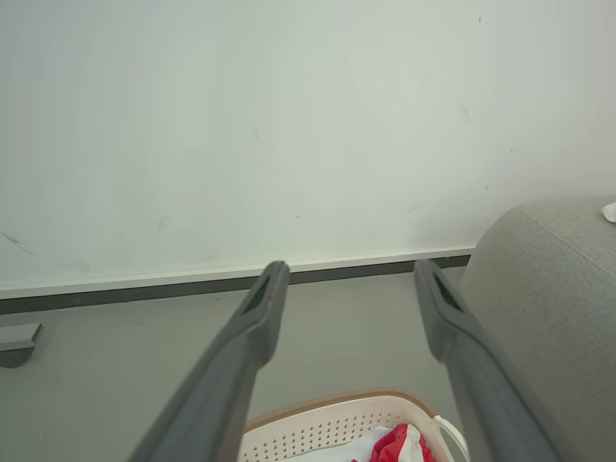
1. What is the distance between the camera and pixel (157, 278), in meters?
The camera is 0.736 m from pixel (157, 278).
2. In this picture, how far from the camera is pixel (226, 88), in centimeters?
About 56.6 cm from the camera.
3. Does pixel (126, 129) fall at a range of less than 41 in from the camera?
Yes
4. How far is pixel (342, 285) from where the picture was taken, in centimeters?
I'd estimate 82.3 cm.
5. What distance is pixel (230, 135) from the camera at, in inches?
It's roughly 23.9 in from the lens.
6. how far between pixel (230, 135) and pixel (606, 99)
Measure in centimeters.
Best guess: 87.6 cm.
